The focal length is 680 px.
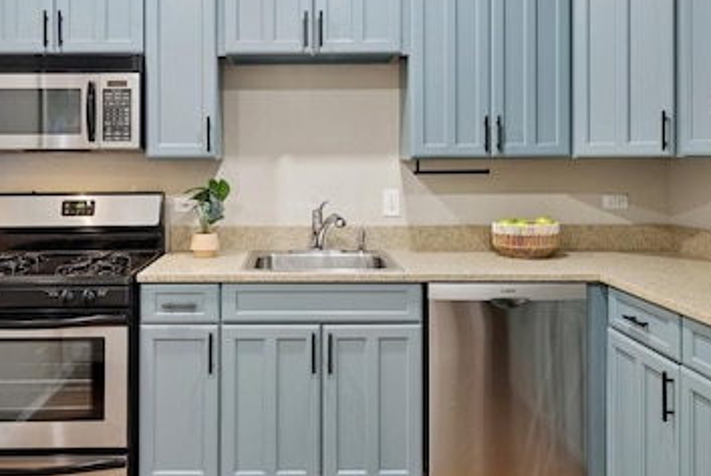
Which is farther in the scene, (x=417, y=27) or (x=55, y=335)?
(x=417, y=27)

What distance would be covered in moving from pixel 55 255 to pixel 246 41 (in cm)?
132

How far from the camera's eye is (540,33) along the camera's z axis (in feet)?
10.1

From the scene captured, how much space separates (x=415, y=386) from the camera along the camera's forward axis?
2736mm

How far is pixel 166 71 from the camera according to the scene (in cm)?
299

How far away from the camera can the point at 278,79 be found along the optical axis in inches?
131

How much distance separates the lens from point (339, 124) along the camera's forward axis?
3354mm

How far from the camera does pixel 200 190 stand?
3.19 m

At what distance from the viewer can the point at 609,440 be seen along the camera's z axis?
2703 mm

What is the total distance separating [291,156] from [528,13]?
1.26m

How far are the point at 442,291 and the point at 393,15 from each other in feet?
4.10

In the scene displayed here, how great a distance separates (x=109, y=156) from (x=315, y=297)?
1.33 m

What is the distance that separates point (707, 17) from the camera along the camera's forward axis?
8.49 ft

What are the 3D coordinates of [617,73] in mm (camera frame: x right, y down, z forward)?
(1104, -694, 2951)

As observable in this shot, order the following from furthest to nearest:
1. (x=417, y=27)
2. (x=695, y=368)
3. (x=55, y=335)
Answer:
(x=417, y=27)
(x=55, y=335)
(x=695, y=368)

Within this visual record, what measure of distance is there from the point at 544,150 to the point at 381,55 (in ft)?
2.77

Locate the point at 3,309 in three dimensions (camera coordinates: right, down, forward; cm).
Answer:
(-134, 27, 251)

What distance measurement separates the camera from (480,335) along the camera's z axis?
270cm

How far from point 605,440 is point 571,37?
171 cm

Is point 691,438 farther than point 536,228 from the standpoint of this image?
No

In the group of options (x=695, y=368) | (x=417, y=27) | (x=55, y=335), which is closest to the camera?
(x=695, y=368)

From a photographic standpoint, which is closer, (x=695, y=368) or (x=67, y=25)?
(x=695, y=368)

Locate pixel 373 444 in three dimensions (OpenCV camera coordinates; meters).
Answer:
(0.07, 0.83, 2.74)
